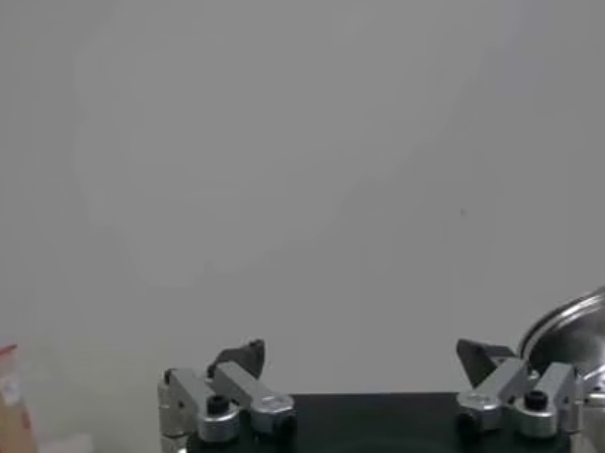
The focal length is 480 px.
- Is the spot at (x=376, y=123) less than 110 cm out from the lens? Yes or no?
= yes
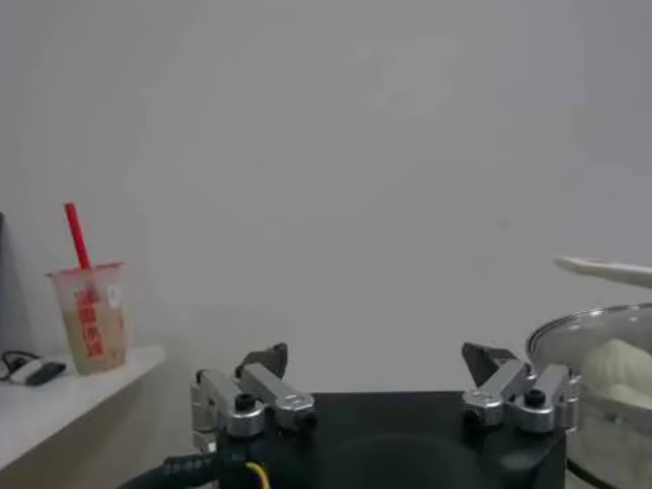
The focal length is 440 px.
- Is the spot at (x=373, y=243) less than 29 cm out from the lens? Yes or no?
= no
